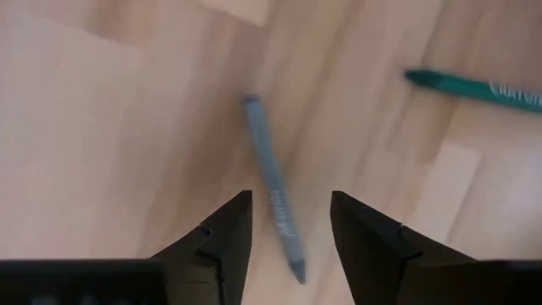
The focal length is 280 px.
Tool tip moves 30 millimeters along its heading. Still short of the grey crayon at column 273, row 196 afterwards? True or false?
False
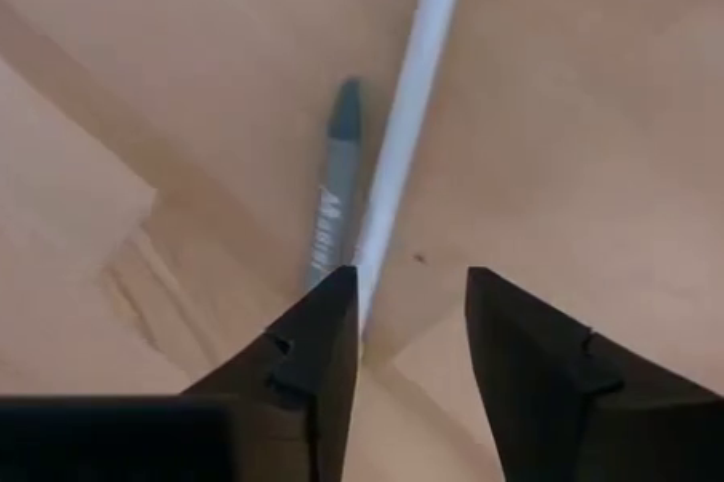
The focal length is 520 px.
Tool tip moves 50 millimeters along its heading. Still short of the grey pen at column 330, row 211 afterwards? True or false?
False
